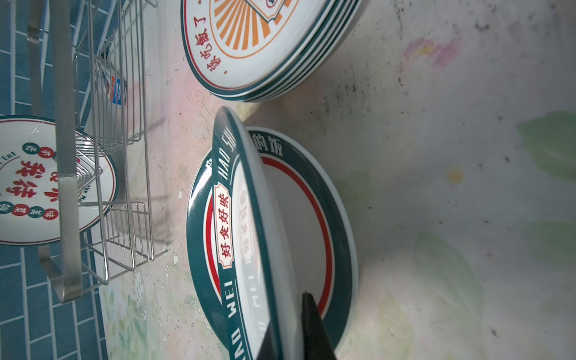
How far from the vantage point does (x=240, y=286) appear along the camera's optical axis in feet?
0.56

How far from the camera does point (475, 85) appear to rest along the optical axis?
0.11 metres

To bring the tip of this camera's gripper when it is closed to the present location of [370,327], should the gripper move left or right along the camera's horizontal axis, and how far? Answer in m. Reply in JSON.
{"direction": "right", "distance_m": 0.055}

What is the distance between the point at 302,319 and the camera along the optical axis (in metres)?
0.07

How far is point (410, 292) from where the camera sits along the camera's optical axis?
128 millimetres

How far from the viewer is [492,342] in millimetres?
107

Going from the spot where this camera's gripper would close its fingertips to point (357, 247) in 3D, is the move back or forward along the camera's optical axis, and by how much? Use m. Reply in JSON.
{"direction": "forward", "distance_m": 0.052}

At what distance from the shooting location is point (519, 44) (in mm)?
98

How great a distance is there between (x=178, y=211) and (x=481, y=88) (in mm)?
338

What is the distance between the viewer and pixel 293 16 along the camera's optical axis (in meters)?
0.14

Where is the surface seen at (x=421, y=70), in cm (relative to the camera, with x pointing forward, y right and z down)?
(12.1, 7.7, -6.6)

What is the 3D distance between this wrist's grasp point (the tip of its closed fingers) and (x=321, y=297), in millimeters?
55

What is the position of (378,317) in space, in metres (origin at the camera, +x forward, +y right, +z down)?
(0.139, 0.059, 0.082)

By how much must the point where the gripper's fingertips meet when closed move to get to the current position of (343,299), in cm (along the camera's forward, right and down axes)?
(4.0, 3.5, 1.8)

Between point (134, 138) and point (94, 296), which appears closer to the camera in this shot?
point (134, 138)

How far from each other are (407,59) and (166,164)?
330mm

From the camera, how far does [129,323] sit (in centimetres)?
44.0

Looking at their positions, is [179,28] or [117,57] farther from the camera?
[117,57]

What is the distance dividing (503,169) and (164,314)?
1.461 ft

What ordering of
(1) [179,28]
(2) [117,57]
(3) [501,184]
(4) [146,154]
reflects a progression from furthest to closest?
1. (2) [117,57]
2. (4) [146,154]
3. (1) [179,28]
4. (3) [501,184]

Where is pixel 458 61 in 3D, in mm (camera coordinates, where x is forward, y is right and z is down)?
(111, 91, -65)

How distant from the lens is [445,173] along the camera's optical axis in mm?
116

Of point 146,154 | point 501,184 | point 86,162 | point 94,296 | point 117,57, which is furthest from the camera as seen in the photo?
point 94,296

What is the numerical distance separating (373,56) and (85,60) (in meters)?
0.70

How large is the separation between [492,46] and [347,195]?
0.11m

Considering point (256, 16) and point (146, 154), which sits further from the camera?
point (146, 154)

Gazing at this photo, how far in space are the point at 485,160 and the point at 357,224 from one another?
7.7 centimetres
